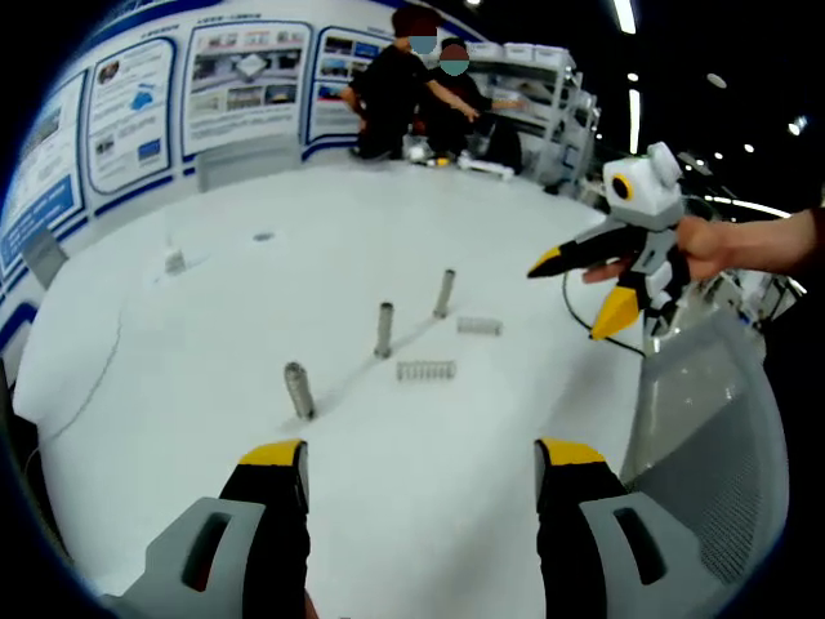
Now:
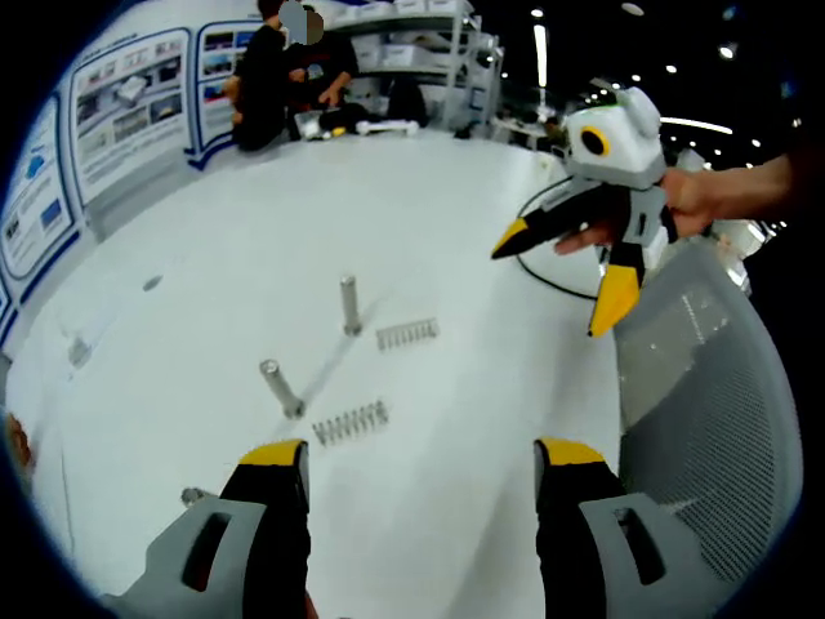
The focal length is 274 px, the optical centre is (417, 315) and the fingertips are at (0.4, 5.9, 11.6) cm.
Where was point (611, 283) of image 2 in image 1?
[612, 298]
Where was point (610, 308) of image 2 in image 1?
[607, 320]
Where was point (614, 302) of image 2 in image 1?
[611, 315]
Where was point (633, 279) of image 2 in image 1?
[632, 298]
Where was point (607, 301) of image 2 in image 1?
[606, 313]
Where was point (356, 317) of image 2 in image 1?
[445, 305]
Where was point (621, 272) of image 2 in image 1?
[622, 292]
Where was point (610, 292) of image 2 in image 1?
[609, 305]
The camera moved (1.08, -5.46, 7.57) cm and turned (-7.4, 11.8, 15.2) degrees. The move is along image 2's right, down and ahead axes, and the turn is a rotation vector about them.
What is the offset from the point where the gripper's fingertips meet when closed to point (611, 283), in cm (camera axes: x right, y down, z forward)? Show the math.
Match in image 1: (612, 298)
Lens distortion: too large to triangulate
Estimated depth: about 13.1 cm
Right of the camera: about 11.4 cm
Down from the camera: about -1.9 cm
Offset = (right, down, depth) - fingertips = (11.4, -1.9, 13.1) - (0.4, 5.9, 11.6) = (11.0, -7.8, 1.5) cm
Would the fingertips close on that exact spot? no
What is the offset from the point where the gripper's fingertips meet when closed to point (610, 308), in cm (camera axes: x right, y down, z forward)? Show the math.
Match in image 1: (607, 320)
Lens distortion: too large to triangulate
Estimated depth: about 12.7 cm
Right of the camera: about 10.9 cm
Down from the camera: about -0.4 cm
Offset = (right, down, depth) - fingertips = (10.9, -0.4, 12.7) - (0.4, 5.9, 11.6) = (10.5, -6.3, 1.1) cm
Would the fingertips close on that exact spot? no
